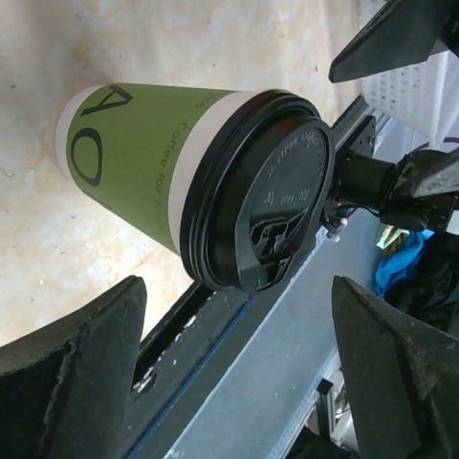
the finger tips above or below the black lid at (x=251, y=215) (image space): Below.
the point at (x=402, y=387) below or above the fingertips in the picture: Below.
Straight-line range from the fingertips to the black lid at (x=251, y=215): 1 in.
